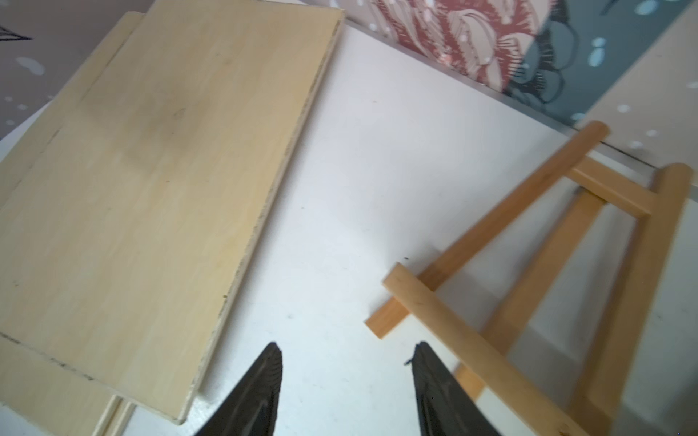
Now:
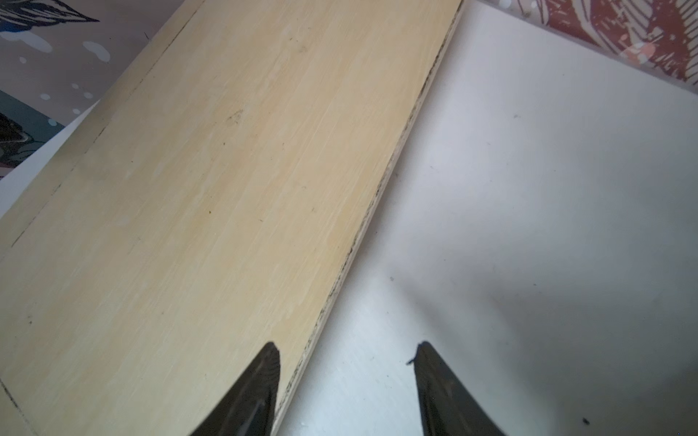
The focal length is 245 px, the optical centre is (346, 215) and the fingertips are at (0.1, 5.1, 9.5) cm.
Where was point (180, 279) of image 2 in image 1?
[149, 229]
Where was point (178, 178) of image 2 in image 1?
[137, 161]
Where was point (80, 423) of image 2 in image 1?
[77, 343]
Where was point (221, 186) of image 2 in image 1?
[174, 162]
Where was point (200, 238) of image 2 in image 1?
[162, 199]
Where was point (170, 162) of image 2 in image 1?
[128, 150]
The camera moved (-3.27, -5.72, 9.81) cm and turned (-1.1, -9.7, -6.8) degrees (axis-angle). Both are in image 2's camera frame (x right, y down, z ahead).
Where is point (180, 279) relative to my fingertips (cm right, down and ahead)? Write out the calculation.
In image 1: (149, 229)
Lens distortion: small
With the camera's turn undone = (149, 229) rotated by (1.1, 9.7, 6.8) degrees = (210, 204)
Disparity in y = 204 − 279 = -75 px
Pixels from centre = 204 − 215 = -11 px
Depth = (focal length × move down − pixels from centre × move ahead) / disparity = (245 × (-5.72) − (-11) × 9.81) / (-75) = (-1401.4 − (-107.91)) / (-75) = -1293.49 / (-75) = 17.2 cm
Right of the camera ≈ -11.7 cm
Down from the camera ≈ 4.2 cm
From the fingertips = (right, down, depth) − fingertips = (-11.7, 4.2, 17.2) − (0.1, 5.1, 9.5) = (-11.8, -0.9, 7.7) cm
Between the fingers? no
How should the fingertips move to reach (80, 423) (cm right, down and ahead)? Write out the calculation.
In image 1: (77, 343)
Lens distortion: small
With the camera's turn undone = (77, 343) rotated by (1.1, 9.7, 6.8) degrees = (146, 293)
Disparity in y = 293 − 423 = -130 px
Pixels from centre = 293 − 215 = 78 px
Depth = (focal length × move down − pixels from centre × move ahead) / disparity = (245 × (-5.72) − 78 × 9.81) / (-130) = (-1401.4 − 765.18) / (-130) = -2166.58 / (-130) = 16.7 cm
Right of the camera ≈ -18.2 cm
Down from the camera ≈ 13.3 cm
From the fingertips = (right, down, depth) − fingertips = (-18.2, 13.3, 16.7) − (0.1, 5.1, 9.5) = (-18.3, 8.2, 7.2) cm
Between the fingers? no
